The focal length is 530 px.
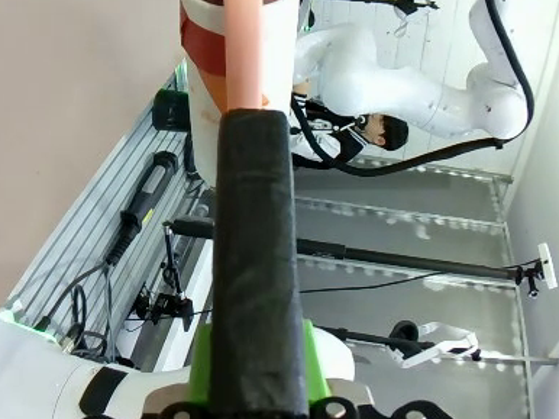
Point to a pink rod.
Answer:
(245, 16)

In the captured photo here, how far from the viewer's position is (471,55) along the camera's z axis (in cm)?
385.3

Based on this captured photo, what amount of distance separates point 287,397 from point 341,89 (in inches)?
35.88

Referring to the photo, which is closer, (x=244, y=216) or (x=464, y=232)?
(x=244, y=216)

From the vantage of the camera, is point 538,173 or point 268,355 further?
point 538,173

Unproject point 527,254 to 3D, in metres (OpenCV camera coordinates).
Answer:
(1.955, 0.363, 3.806)

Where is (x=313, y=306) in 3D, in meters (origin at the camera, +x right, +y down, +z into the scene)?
(0.240, 0.662, 3.552)

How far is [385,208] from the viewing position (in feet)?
13.778

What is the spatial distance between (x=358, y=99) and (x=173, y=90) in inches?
13.86

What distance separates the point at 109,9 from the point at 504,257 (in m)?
3.986

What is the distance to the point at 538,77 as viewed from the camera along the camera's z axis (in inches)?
149.05

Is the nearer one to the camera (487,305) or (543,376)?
(543,376)

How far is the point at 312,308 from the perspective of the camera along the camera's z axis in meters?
3.538

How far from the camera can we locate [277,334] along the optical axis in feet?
0.368

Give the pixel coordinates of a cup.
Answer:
[200,45]

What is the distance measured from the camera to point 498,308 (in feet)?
11.321

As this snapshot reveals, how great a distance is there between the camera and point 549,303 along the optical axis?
10.639ft

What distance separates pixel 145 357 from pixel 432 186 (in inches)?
151.29

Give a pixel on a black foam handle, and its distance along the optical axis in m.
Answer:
(257, 248), 0.124 m

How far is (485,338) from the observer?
3283 mm
